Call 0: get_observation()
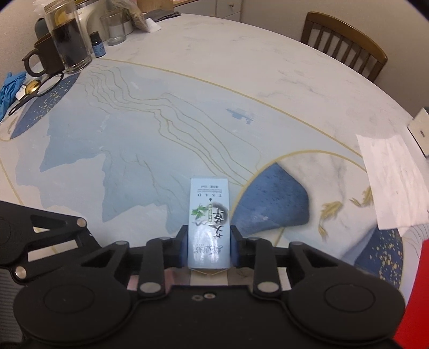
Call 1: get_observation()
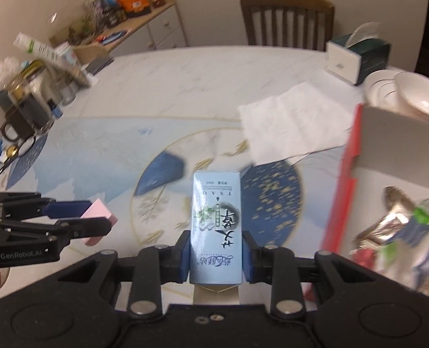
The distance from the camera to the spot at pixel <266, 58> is 54 cm.
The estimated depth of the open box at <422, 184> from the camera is 27 cm.
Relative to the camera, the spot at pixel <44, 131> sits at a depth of 57 cm.
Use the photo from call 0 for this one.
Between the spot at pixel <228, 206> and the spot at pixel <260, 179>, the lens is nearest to the spot at pixel <228, 206>.
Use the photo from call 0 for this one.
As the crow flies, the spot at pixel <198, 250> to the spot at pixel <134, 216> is 9 cm.
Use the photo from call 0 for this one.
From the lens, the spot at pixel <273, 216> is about 18 cm away.
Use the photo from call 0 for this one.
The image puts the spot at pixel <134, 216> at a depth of 18 cm.
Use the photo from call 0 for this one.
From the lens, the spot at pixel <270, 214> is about 18 cm away.
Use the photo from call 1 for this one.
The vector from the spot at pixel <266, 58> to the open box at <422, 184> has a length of 44 cm.
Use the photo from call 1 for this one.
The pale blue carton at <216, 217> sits 13 cm from the camera.
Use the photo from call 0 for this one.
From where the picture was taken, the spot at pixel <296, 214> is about 18 cm away.
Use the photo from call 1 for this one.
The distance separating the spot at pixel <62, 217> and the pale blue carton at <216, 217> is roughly 18 cm.
